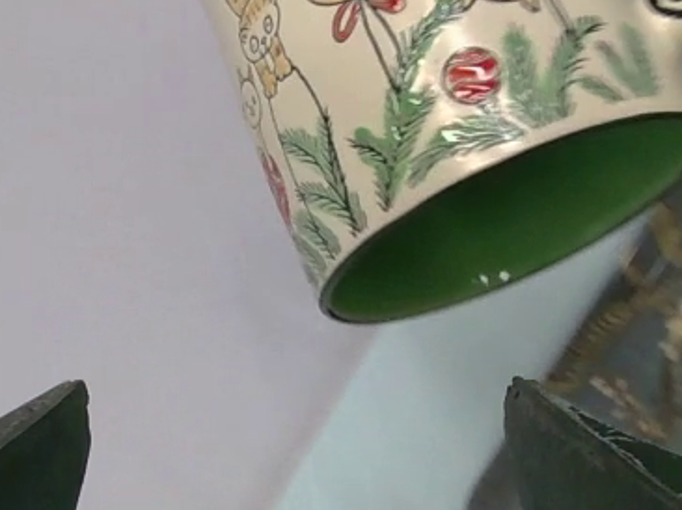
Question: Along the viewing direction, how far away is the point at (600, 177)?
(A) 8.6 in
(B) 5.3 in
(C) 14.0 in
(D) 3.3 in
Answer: (A)

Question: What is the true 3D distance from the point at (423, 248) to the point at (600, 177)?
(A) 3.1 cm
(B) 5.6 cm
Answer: (B)

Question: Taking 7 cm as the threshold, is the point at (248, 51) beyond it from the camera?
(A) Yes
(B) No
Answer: (A)

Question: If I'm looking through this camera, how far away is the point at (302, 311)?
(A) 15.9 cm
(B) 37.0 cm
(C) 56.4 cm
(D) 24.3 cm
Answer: (C)

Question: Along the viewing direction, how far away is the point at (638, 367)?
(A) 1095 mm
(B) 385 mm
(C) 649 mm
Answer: (B)

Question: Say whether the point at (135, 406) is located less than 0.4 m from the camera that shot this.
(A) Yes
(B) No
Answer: (B)

